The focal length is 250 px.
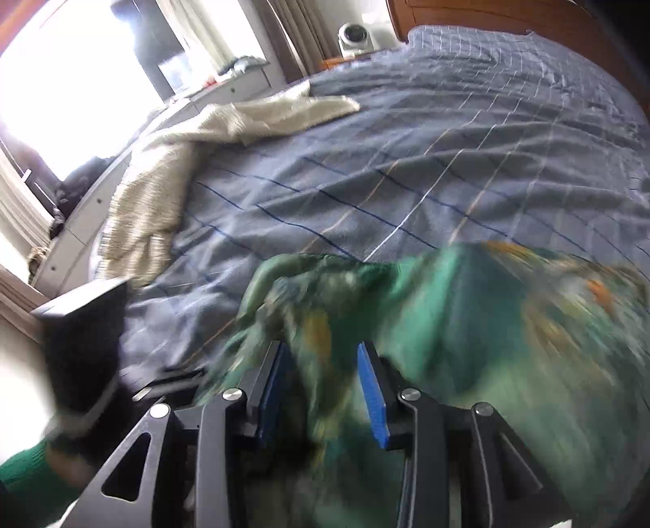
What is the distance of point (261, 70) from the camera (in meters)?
1.398

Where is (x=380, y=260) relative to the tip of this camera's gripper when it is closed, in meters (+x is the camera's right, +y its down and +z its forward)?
(0.046, -0.052, 0.068)

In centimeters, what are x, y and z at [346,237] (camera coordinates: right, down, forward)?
(2.2, -3.7, 21.6)

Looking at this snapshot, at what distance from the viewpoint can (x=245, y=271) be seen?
227mm

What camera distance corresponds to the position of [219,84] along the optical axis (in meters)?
1.311

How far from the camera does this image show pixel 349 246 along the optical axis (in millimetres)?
211

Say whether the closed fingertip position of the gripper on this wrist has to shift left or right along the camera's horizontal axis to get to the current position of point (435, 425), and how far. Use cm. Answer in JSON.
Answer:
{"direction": "right", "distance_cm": 3.2}

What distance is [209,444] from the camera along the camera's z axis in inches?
1.99

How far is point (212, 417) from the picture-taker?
61 mm

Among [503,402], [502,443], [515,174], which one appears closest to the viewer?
[502,443]

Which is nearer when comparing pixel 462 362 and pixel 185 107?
pixel 462 362

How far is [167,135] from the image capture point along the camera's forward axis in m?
0.406

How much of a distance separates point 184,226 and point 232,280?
158 millimetres

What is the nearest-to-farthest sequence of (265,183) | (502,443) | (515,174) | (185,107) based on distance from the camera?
(502,443), (515,174), (265,183), (185,107)

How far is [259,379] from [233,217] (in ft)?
0.771

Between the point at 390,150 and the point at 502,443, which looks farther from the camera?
the point at 390,150

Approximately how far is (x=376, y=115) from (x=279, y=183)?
20.1 centimetres

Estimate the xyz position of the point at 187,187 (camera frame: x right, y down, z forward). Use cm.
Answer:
(-24.3, -16.8, 38.3)

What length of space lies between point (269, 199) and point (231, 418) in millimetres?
245

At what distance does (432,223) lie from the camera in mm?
200

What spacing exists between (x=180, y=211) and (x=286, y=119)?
0.231m

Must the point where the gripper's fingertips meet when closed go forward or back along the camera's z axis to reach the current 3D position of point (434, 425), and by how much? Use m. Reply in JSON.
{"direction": "back", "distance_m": 0.071}

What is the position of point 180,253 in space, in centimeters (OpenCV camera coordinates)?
(-17.7, -3.3, 27.8)

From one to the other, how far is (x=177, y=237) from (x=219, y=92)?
1.775 metres

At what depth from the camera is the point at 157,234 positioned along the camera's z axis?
0.307m

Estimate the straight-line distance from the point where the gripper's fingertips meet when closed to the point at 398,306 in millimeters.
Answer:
49

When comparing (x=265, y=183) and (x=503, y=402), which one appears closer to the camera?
(x=503, y=402)
